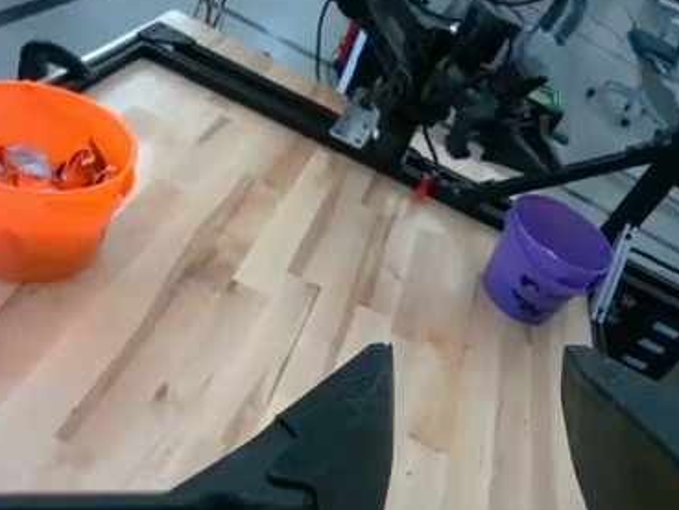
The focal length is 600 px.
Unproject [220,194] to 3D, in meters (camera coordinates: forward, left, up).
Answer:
(0.728, 0.136, 0.070)

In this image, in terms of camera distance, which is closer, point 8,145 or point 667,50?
point 8,145

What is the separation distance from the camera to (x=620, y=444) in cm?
7.5

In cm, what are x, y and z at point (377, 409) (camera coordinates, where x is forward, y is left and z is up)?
(8.3, -0.5, -2.1)

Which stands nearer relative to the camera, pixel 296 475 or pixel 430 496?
pixel 296 475

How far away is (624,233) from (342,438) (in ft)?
2.881

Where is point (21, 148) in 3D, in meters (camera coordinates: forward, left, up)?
(0.572, 0.277, 0.093)

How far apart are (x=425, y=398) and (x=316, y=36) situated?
3126 millimetres

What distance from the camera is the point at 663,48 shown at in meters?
4.527

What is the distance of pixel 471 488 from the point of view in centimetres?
54.2

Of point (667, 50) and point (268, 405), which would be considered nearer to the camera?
point (268, 405)

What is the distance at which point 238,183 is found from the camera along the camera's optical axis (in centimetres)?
75.3

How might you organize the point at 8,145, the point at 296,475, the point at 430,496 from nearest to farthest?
the point at 296,475, the point at 430,496, the point at 8,145

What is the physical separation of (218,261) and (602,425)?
0.590m

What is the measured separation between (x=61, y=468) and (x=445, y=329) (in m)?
0.405

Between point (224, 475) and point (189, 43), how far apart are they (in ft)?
3.099

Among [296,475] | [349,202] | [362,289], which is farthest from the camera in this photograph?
[349,202]

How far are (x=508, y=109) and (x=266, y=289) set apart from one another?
358 millimetres

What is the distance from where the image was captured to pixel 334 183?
0.826 m

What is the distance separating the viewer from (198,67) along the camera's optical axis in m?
0.889

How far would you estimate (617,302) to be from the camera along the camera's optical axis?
36.35 inches

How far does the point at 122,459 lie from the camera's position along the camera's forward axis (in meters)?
0.466

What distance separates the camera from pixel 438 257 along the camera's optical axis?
0.784 metres
